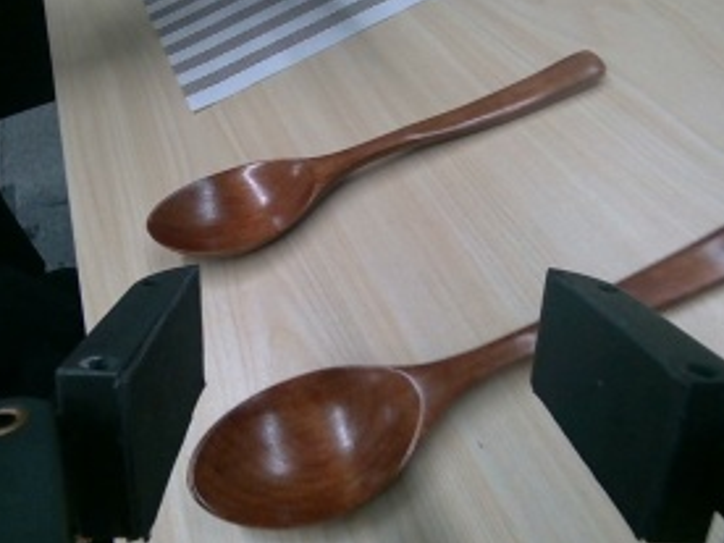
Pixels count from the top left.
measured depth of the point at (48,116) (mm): 1415
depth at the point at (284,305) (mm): 198
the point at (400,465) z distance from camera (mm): 151
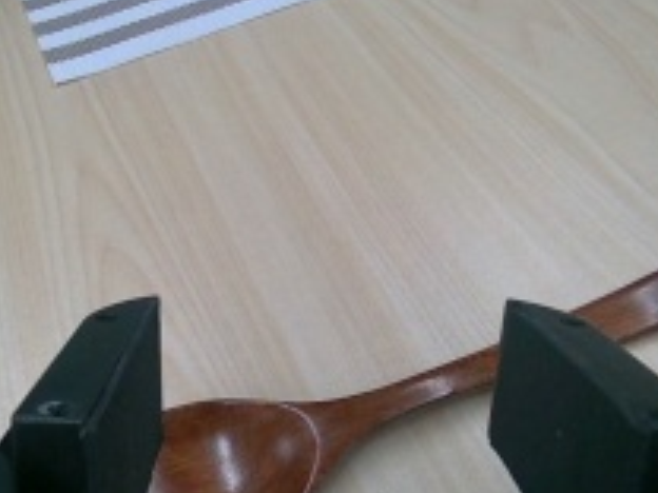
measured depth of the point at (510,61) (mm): 266
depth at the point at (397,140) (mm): 241
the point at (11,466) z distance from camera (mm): 66
